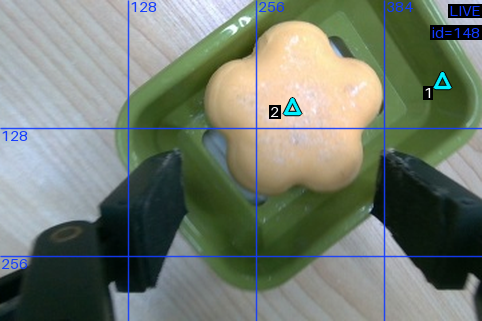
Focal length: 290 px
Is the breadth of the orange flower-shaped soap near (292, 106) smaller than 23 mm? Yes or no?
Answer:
no
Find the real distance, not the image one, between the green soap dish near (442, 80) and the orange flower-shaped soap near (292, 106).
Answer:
73 mm
